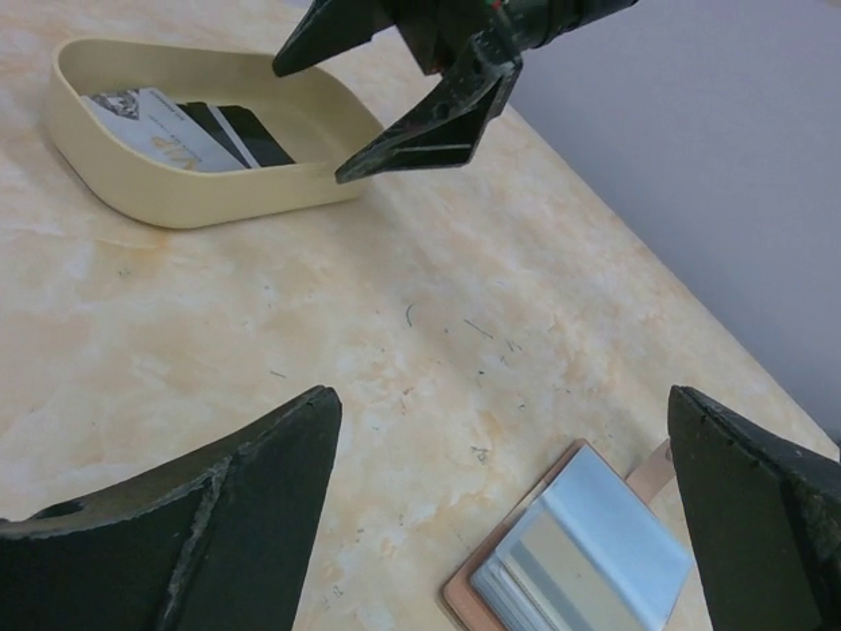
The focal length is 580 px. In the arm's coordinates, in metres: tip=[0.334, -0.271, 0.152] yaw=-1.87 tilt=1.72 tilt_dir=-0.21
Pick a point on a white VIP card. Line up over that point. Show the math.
White VIP card: at (143, 117)
Spot straight below the gripper: (312, 606)
Error right in the picture ≈ -0.161 m
Error up in the picture ≈ 0.211 m
Picture right, in the arm's axes = (cos(yaw), sin(yaw)) = (cos(-1.87), sin(-1.87)) = (-0.295, -0.956)
Picture up, in the arm's axes = (-sin(yaw), cos(yaw)) = (0.956, -0.295)
Move = error right × picture right + error up × picture up = -0.161 × (-0.295, -0.956) + 0.211 × (0.956, -0.295) = (0.249, 0.092) m
Target = tip + move = (0.334, -0.271) + (0.249, 0.092) = (0.583, -0.179) m
Distance to move = √(0.249² + 0.092²) = 0.265 m
Already lined up (within 0.02 m)? 0.265 ≥ 0.02, so no
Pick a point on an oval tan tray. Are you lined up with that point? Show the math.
Oval tan tray: at (310, 111)
Spot straight below the gripper: (312, 606)
Error right in the picture ≈ -0.095 m
Error up in the picture ≈ 0.320 m
Picture right, in the arm's axes = (cos(yaw), sin(yaw)) = (cos(-1.87), sin(-1.87)) = (-0.295, -0.956)
Picture up, in the arm's axes = (-sin(yaw), cos(yaw)) = (0.956, -0.295)
Move = error right × picture right + error up × picture up = -0.095 × (-0.295, -0.956) + 0.320 × (0.956, -0.295) = (0.334, -0.004) m
Target = tip + move = (0.334, -0.271) + (0.334, -0.004) = (0.668, -0.275) m
Distance to move = √(0.334² + (-0.004)²) = 0.334 m
Lined up (within 0.02 m)? 0.334 ≥ 0.02, so no
